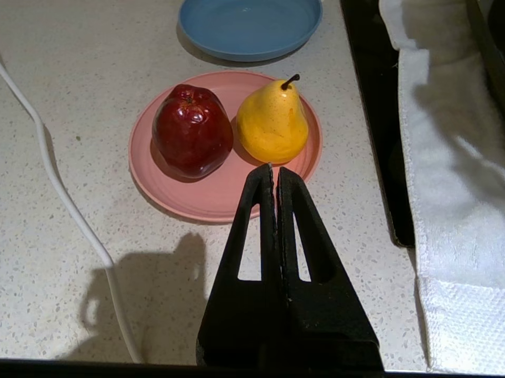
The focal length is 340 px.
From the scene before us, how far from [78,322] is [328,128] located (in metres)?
0.310

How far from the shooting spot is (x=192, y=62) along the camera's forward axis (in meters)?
0.447

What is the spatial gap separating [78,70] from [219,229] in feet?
0.991

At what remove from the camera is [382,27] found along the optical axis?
47.6 cm

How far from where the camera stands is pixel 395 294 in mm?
284

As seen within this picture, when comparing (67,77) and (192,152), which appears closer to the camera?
(192,152)

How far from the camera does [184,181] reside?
333mm

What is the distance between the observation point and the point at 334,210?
0.328 m

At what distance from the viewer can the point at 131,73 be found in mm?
434

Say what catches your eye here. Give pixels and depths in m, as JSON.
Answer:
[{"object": "pink plate", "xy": [214, 194], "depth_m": 0.327}, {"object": "yellow pear", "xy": [274, 123], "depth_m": 0.298}, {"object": "red apple", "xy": [191, 131], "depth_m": 0.280}]

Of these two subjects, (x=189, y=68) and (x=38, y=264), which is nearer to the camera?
(x=38, y=264)

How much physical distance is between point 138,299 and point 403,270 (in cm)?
22.6

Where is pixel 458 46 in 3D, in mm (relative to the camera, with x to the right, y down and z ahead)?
(252, -175, 430)

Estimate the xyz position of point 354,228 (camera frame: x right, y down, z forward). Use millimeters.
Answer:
(92, 37, 317)

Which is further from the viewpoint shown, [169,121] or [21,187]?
[21,187]

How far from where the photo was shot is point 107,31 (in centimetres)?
48.3

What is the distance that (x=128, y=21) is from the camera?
497mm

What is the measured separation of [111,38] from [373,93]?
361 millimetres
